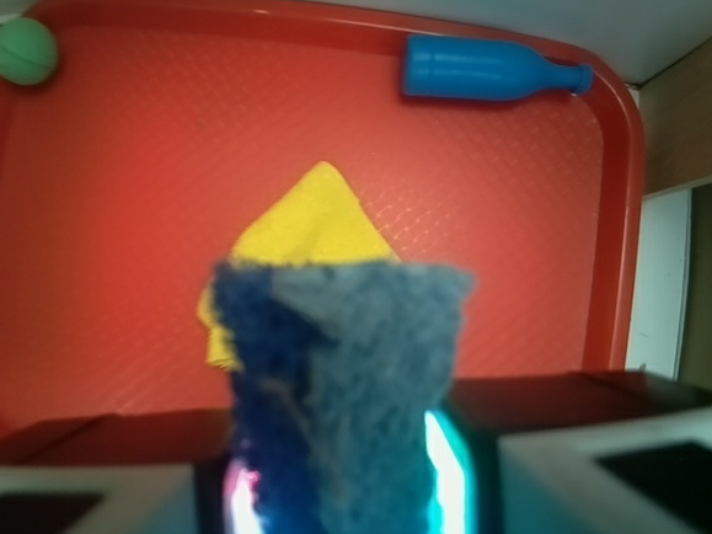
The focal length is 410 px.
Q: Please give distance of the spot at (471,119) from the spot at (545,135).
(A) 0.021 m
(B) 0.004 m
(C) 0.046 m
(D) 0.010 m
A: (C)
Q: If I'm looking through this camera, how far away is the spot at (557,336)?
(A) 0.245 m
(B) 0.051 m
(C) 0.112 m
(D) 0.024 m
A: (A)
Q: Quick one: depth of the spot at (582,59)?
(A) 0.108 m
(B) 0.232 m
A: (B)
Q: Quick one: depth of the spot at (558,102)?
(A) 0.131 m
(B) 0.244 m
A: (B)
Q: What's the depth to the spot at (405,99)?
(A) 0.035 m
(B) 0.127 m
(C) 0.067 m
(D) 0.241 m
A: (D)
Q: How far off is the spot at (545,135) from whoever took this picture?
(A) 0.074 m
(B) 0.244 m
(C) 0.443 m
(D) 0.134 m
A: (B)
